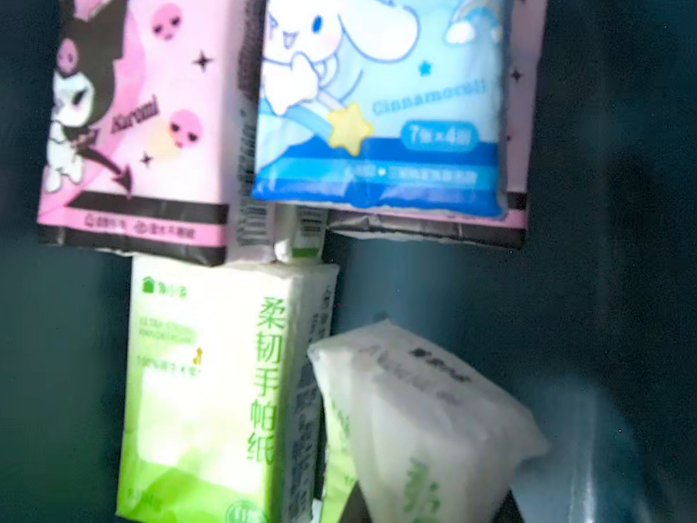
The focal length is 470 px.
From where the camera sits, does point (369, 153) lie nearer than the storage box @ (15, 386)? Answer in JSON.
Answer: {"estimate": true}
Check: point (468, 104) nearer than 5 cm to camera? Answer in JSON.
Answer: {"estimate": false}
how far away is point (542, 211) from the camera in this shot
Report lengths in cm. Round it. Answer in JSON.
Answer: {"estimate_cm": 13}
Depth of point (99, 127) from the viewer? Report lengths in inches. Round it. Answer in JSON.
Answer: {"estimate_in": 4}
